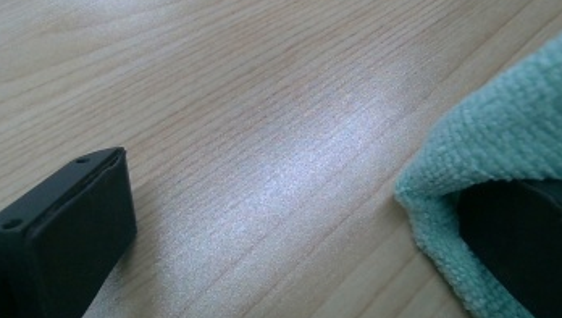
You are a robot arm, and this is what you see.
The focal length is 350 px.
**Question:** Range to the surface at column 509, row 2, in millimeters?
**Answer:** 140

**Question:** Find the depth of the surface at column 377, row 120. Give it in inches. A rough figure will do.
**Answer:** 4

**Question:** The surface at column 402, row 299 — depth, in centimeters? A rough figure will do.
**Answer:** 9

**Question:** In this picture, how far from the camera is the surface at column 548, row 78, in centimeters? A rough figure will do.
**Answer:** 6

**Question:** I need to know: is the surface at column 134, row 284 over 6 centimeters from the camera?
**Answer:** Yes

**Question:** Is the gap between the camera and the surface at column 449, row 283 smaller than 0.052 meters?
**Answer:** No

